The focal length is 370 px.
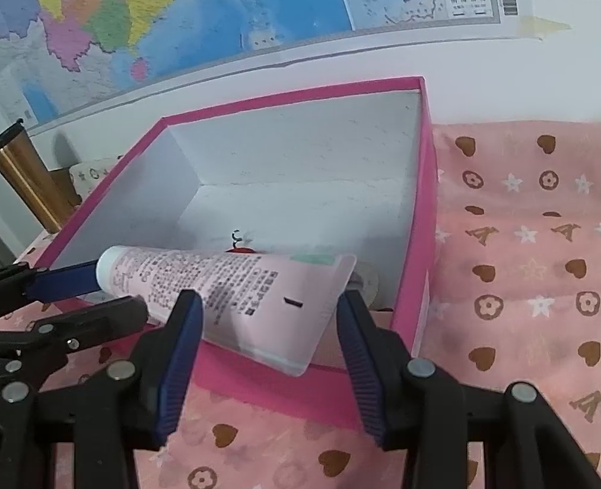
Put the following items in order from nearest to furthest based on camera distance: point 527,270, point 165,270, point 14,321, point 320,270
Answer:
point 320,270
point 165,270
point 527,270
point 14,321

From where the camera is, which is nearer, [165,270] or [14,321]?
[165,270]

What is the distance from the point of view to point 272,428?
223 millimetres

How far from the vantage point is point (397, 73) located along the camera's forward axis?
0.979 feet

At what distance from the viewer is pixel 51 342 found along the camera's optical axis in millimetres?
120

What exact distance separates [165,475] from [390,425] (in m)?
0.218

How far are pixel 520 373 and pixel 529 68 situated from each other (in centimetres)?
24.2

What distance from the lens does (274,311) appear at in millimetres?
126

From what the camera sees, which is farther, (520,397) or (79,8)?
(79,8)

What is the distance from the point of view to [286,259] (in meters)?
0.137

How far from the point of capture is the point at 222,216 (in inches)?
15.58

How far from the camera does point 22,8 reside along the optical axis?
357mm

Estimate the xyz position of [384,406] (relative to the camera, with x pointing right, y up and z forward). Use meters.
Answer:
(0.019, -0.036, 0.074)

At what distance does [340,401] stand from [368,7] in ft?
0.962

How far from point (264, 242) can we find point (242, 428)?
0.176m

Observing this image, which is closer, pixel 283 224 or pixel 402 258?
pixel 402 258

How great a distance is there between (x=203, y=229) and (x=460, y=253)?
263 millimetres

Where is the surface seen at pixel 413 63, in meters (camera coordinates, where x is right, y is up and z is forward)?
(0.104, 0.157, 0.286)

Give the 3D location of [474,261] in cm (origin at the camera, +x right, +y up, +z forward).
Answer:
(13.8, -1.6, 26.6)

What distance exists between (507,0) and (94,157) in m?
0.649

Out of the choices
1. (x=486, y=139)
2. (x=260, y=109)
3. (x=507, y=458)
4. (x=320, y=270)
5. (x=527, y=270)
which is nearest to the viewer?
(x=507, y=458)

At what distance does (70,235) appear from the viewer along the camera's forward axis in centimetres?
28.7

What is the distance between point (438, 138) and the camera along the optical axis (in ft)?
0.997
